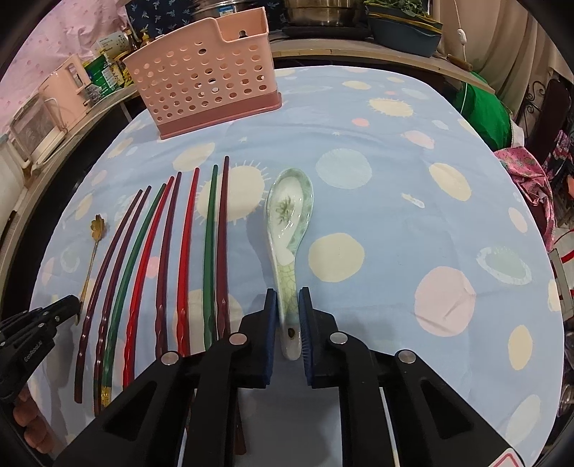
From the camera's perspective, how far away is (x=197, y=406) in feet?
0.15

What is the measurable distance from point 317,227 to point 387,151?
0.11m

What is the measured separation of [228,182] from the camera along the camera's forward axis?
0.18 meters

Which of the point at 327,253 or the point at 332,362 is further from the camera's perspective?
the point at 327,253

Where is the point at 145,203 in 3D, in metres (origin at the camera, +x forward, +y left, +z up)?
(0.194, 0.149, 0.040)

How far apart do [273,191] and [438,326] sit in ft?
0.45

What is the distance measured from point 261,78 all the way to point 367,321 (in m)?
0.28

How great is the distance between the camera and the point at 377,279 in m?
0.12

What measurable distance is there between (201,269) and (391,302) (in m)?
0.13

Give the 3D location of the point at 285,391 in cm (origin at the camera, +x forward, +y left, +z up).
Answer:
(10.1, 0.2, -8.1)

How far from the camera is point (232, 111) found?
0.24 meters

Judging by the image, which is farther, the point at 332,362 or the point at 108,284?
the point at 108,284

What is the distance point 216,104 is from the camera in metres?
0.23

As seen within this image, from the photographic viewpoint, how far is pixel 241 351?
0.07 metres

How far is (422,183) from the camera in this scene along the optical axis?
0.16 meters

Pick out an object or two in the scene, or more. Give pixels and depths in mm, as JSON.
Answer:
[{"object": "ceramic spoon", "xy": [289, 223], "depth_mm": 143}, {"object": "tablecloth", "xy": [377, 151], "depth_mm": 183}, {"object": "chopsticks", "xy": [164, 251], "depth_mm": 157}]

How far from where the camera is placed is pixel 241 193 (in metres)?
0.18

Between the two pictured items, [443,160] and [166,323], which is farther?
[443,160]
